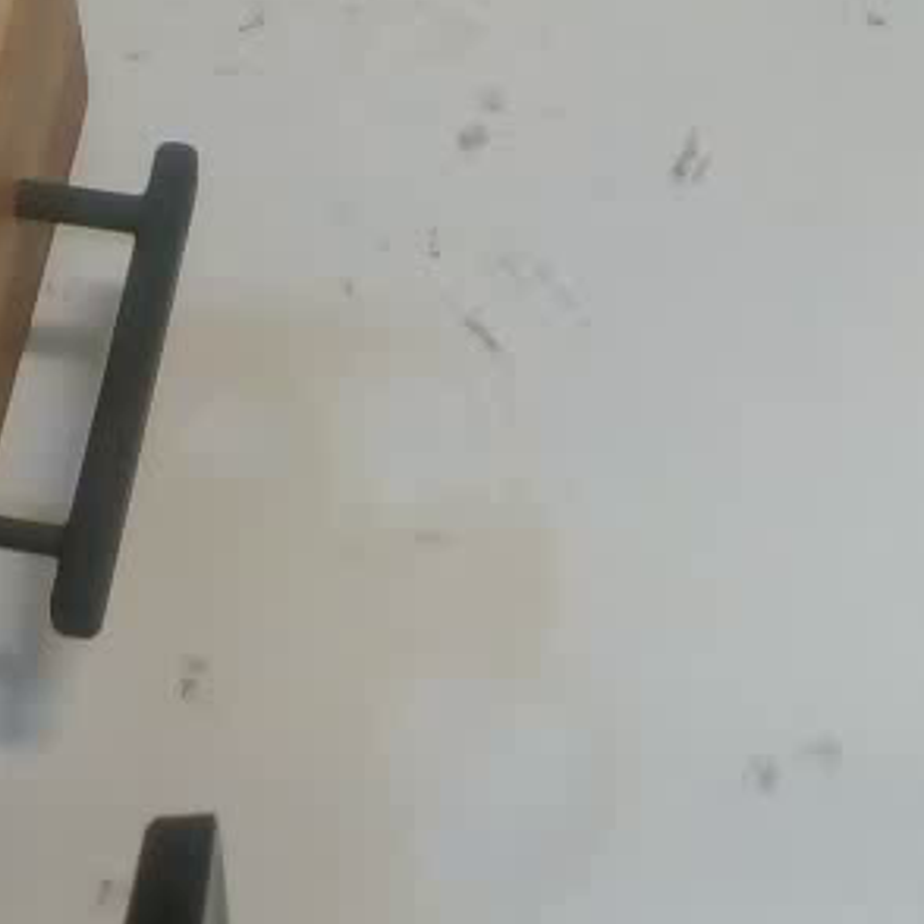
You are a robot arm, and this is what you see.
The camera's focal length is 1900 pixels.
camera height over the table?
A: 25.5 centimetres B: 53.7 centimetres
B
